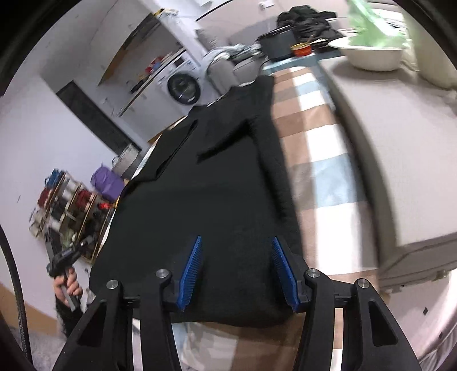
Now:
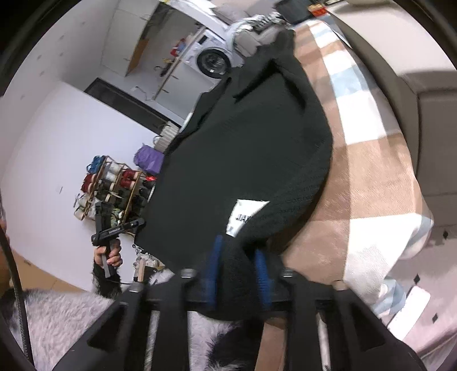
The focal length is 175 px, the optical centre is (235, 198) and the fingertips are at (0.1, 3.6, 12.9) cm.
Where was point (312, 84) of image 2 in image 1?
[289, 172]
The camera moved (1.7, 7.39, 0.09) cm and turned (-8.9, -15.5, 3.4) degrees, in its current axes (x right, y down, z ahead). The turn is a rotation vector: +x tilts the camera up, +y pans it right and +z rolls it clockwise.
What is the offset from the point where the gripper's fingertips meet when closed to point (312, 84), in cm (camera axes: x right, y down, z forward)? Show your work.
In image 1: (289, 172)
Lens distortion: too large to triangulate
Depth by eye ≈ 17.3 cm
Right of the camera ≈ 9.9 cm
Down from the camera ≈ -14.6 cm
Offset = (right, down, depth) - fingertips = (9.9, -14.6, 17.3) - (0.1, 3.6, 12.9) = (9.8, -18.2, 4.4) cm
Between the fingers? no
